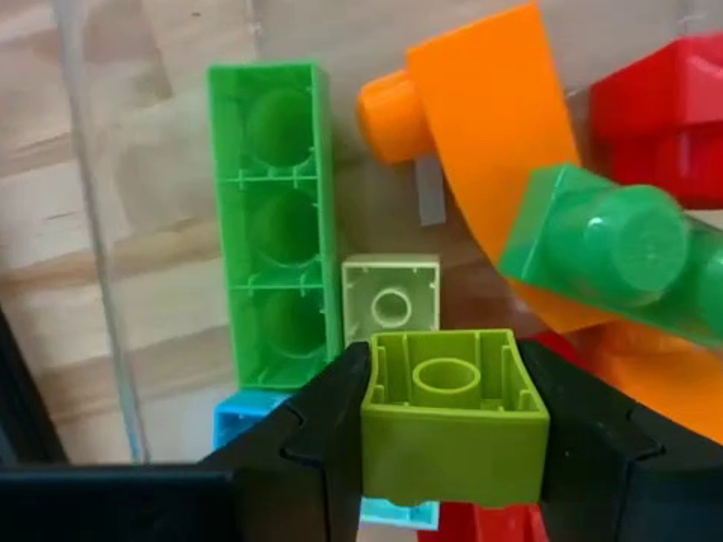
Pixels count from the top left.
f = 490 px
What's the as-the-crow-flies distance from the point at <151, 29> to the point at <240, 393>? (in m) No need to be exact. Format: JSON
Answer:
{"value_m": 0.14}
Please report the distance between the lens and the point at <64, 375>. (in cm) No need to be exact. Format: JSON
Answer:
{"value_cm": 22}
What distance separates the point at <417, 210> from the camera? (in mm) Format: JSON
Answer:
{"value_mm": 179}
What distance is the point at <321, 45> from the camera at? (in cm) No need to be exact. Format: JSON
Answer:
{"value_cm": 17}
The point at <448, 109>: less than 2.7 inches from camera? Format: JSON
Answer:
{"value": false}
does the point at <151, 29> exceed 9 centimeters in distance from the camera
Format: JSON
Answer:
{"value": true}
